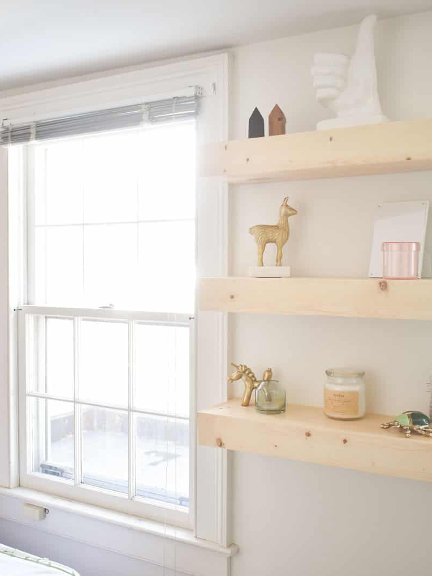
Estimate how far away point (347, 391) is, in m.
1.970
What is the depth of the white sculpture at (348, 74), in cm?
193.8
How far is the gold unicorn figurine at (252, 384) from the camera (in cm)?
218.4
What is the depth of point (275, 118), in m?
2.059
